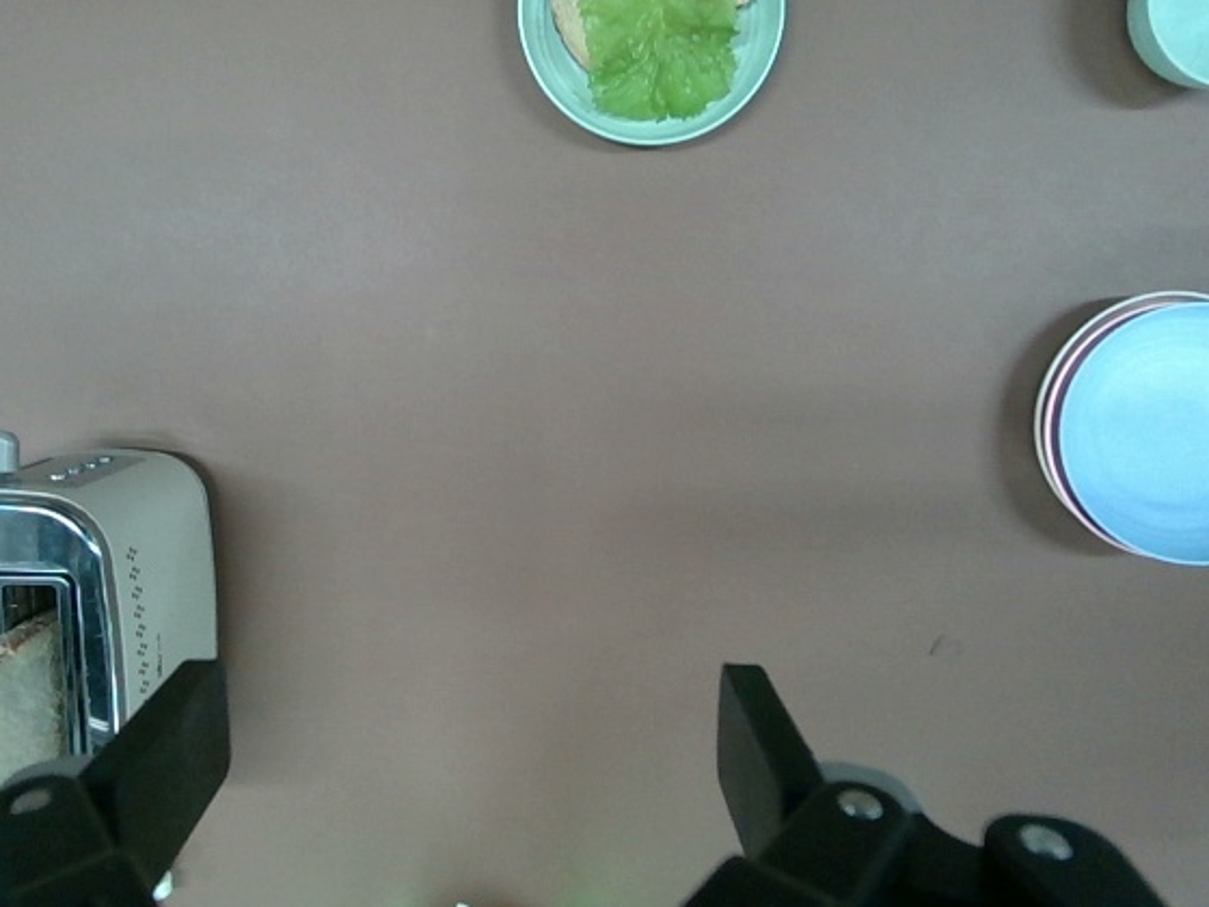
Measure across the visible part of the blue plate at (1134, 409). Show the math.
Real span ≈ 17.6 cm
Edge pixels: (1133, 320), (1133, 549)
Apparent span = 549 - 320 = 229 px
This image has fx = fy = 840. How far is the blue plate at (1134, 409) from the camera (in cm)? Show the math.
Distance from the camera = focal length * real span / apparent span = 840 * 17.6 / 229 = 64.6 cm
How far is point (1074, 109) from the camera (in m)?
0.648
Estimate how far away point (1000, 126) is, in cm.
65.0
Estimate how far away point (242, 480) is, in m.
0.691
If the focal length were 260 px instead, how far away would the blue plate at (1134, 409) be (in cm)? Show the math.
Distance from the camera = focal length * real span / apparent span = 260 * 17.6 / 229 = 20.0 cm
